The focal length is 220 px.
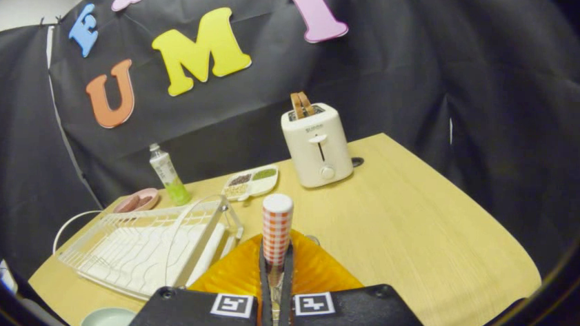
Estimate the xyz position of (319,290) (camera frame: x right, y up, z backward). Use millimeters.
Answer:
(14, -63, -80)

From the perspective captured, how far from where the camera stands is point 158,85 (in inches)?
27.82

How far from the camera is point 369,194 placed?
0.398 meters

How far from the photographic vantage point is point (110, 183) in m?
0.855

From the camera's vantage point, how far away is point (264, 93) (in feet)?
2.350

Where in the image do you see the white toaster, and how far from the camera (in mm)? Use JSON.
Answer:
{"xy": [316, 144], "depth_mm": 430}

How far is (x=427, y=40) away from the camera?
0.574m

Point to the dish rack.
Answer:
[139,247]

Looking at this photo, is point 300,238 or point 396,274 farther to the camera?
point 396,274

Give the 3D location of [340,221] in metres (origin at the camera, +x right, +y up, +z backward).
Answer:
(0.084, -0.113, -0.354)

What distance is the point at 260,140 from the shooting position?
780 mm

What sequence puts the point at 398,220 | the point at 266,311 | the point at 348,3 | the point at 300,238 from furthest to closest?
1. the point at 348,3
2. the point at 398,220
3. the point at 300,238
4. the point at 266,311

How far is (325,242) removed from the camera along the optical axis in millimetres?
315

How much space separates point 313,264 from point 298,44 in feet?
2.437

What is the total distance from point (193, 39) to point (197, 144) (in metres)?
0.466

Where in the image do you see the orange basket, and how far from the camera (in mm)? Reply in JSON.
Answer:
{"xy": [312, 268], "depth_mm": 98}

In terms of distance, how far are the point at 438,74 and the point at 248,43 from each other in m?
0.716

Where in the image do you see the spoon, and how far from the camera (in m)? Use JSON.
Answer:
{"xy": [276, 230], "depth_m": 0.097}

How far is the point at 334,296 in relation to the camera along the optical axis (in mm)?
68

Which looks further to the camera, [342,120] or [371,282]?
[342,120]

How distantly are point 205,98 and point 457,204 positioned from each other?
0.810 metres
